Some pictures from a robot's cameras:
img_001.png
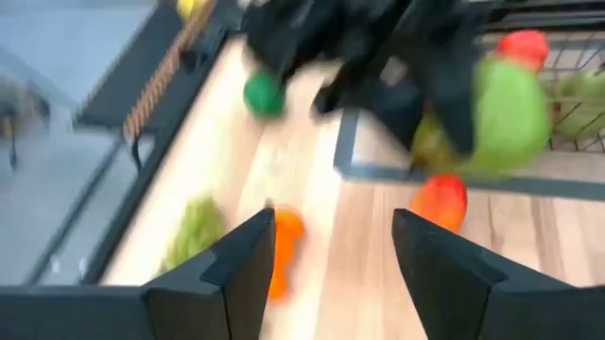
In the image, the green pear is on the right.
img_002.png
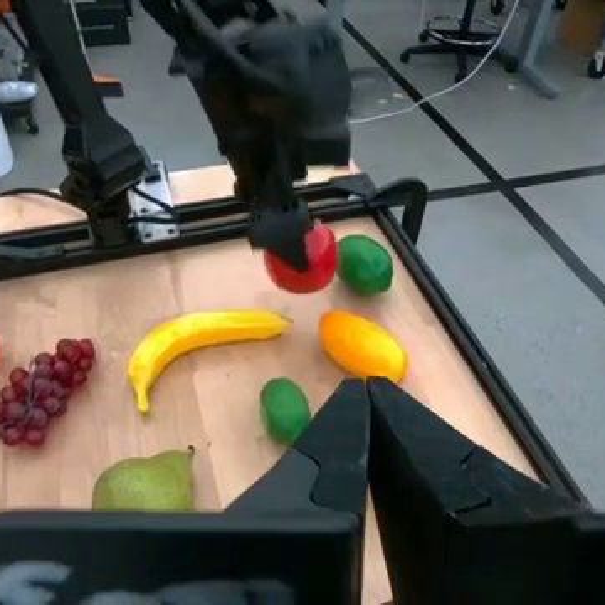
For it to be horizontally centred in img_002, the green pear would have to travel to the right.
